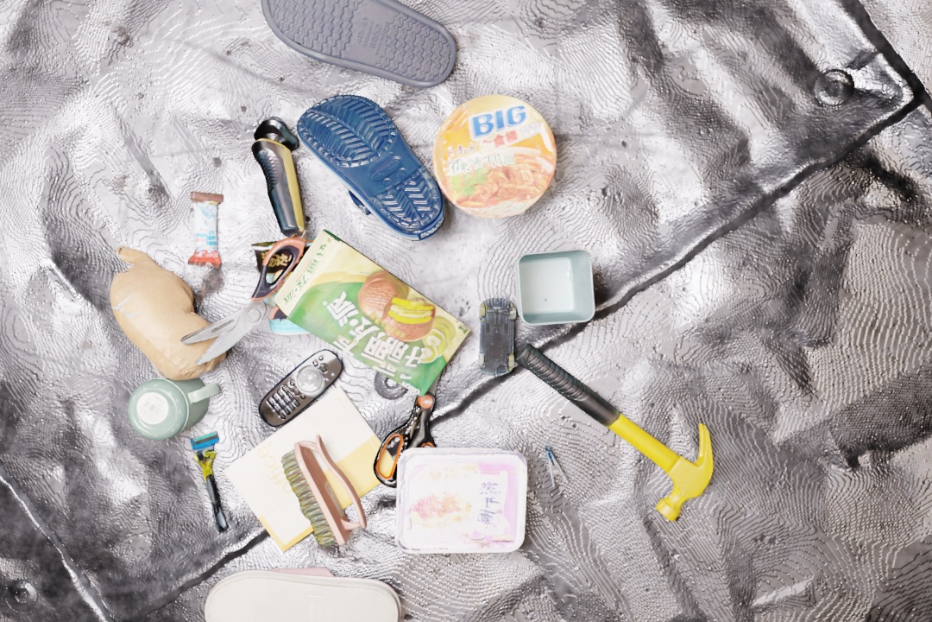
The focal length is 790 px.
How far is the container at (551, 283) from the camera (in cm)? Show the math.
Endpoints: (517, 287), (593, 287)
Actual size ≈ 9.9 cm
Apparent size = 593 - 517 = 76 px
Depth = focal length * actual size / apparent size = 790 * 9.9 / 76 = 102.9 cm
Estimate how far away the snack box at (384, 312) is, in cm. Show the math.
Endpoints: (295, 267), (445, 366)
Actual size ≈ 22.7 cm
Apparent size = sqrt((445 - 295)^2 + (366 - 267)^2) = 180 px
Depth = focal length * actual size / apparent size = 790 * 22.7 / 180 = 99.6 cm
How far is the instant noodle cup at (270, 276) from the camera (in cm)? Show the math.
Endpoints: (282, 239), (299, 334)
Actual size ≈ 12.8 cm
Apparent size = sqrt((299 - 282)^2 + (334 - 239)^2) = 97 px
Depth = focal length * actual size / apparent size = 790 * 12.8 / 97 = 104.2 cm
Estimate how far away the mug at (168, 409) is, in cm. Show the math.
Endpoints: (131, 394), (218, 393)
Actual size ≈ 11.8 cm
Apparent size = sqrt((218 - 131)^2 + (394 - 393)^2) = 87 px
Depth = focal length * actual size / apparent size = 790 * 11.8 / 87 = 107.1 cm
